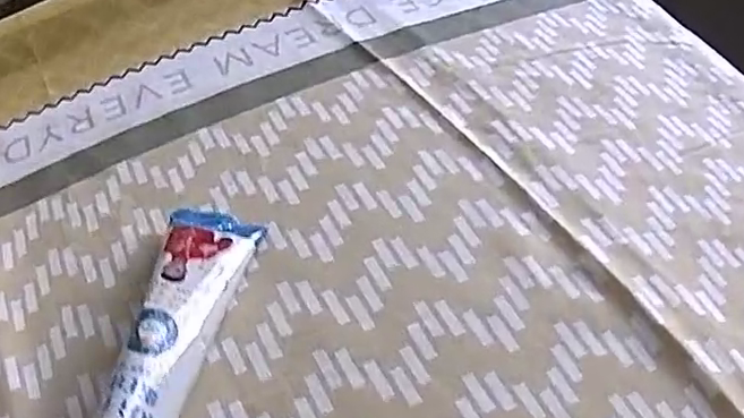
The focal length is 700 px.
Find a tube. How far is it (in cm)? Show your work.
Pixel: (205, 255)
Opposite edges: (130, 331), (204, 359)
Span in pixels = √((204 - 130)² + (359 - 331)²) = 79 px
Real span ≈ 2.6 cm
Depth = focal length · real span / span in pixels = 700 · 2.6 / 79 = 23.0 cm
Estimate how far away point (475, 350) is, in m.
0.241
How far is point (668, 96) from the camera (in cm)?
32.2
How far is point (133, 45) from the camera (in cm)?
35.8
